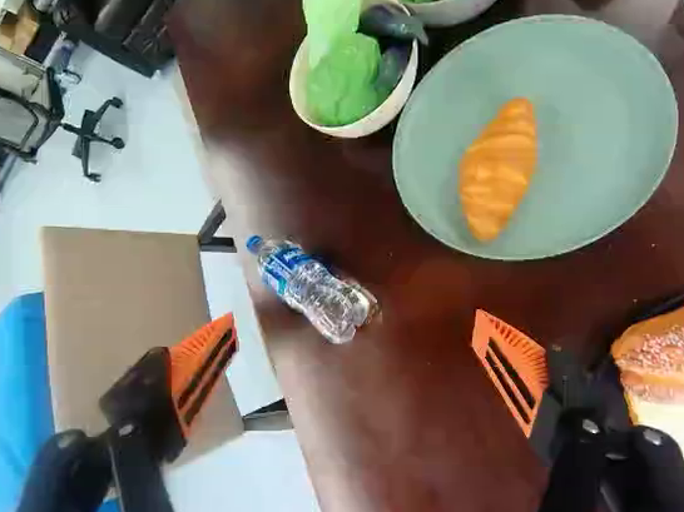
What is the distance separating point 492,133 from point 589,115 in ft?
0.30

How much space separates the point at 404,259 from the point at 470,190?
10.6 centimetres

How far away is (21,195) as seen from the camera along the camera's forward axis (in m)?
3.23

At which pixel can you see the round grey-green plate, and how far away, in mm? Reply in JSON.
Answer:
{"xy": [598, 109], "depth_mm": 269}

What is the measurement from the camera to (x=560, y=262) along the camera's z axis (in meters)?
0.28

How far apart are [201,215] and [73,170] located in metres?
1.87

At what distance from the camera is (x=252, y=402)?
4.421 ft

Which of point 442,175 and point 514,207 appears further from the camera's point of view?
point 442,175

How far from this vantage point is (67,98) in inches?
114.58

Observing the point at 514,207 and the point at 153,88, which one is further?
the point at 153,88

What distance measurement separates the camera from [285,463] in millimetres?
1231

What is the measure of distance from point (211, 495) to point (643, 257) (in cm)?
187.0

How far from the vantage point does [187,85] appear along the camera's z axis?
609 millimetres

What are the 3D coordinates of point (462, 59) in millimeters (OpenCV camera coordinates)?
(137, -223, 331)

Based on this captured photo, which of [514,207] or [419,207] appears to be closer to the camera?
[514,207]

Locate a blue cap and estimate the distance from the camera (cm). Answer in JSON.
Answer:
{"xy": [254, 244], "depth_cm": 40.7}

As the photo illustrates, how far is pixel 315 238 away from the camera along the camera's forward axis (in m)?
0.41

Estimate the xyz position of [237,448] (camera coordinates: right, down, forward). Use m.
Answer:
(-0.477, 0.881, 1.369)

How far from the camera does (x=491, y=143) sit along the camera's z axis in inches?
11.02
